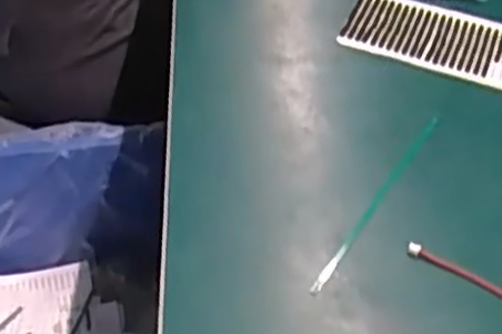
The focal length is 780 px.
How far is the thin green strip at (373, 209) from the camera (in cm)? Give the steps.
Edges: (436, 117), (312, 294)
Real size ≈ 14.2 cm
Size in the image = √((436 − 312)² + (294 − 117)²) = 216 px
Distance from the camera = focal length × real size ÷ size in the image = 780 × 14.2 ÷ 216 = 51.3 cm
